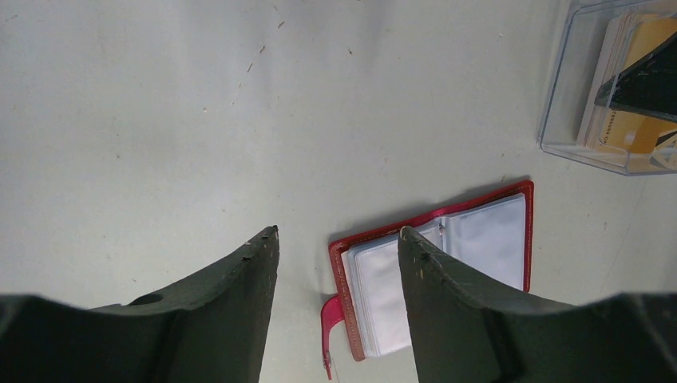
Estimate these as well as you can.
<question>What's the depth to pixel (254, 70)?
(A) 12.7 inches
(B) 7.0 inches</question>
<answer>(B)</answer>
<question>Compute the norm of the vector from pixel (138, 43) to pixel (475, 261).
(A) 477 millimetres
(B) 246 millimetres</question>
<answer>(B)</answer>
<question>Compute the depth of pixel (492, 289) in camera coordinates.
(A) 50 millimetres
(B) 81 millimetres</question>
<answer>(B)</answer>
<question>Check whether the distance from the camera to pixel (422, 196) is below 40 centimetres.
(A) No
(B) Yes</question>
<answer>(B)</answer>
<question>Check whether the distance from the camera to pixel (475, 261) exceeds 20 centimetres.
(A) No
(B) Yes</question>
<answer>(B)</answer>
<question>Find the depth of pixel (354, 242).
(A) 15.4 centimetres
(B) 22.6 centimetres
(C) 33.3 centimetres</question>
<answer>(B)</answer>
